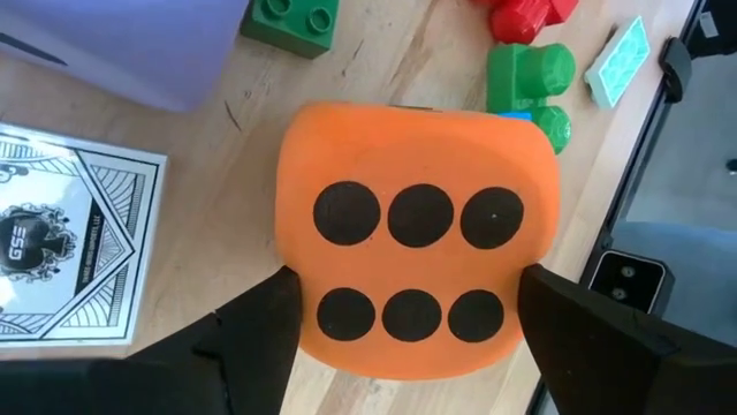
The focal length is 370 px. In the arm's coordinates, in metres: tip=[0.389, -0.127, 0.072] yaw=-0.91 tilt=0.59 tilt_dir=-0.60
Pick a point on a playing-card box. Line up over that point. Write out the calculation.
Playing-card box: at (81, 186)
Going straight down, the gripper lands at: (405, 276)
Gap right in the image ≈ -0.079 m
Gap up in the image ≈ 0.026 m
Image right, in the arm's axes = (cos(yaw), sin(yaw)) = (cos(-0.91), sin(-0.91)) = (0.614, -0.790)
Image up, in the arm's axes = (-sin(yaw), cos(yaw)) = (0.790, 0.614)
Move = gap right × image right + gap up × image up = -0.079 × (0.614, -0.790) + 0.026 × (0.790, 0.614) = (-0.028, 0.078) m
Goal = tip + move = (0.389, -0.127) + (-0.028, 0.078) = (0.361, -0.049) m
Length of the move = √((-0.028)² + 0.078²) = 0.083 m
Lined up to begin with (within 0.02 m)? 0.083 ≥ 0.02, so no
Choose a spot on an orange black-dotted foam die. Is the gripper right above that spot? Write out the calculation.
Orange black-dotted foam die: at (418, 189)
Going straight down, the gripper lands at: (405, 276)
Gap right in the image ≈ -0.006 m, ignoring height (the point only appears right of the landing spot because of the viewpoint)
Gap up in the image ≈ 0.027 m
Image right, in the arm's axes = (cos(yaw), sin(yaw)) = (cos(-0.91), sin(-0.91)) = (0.614, -0.790)
Image up, in the arm's axes = (-sin(yaw), cos(yaw)) = (0.790, 0.614)
Move = gap right × image right + gap up × image up = -0.006 × (0.614, -0.790) + 0.027 × (0.790, 0.614) = (0.018, 0.021) m
Goal = tip + move = (0.389, -0.127) + (0.018, 0.021) = (0.407, -0.106) m
Length of the move = √(0.018² + 0.021²) = 0.028 m
Lined up (within 0.02 m)? 0.028 ≥ 0.02, so no
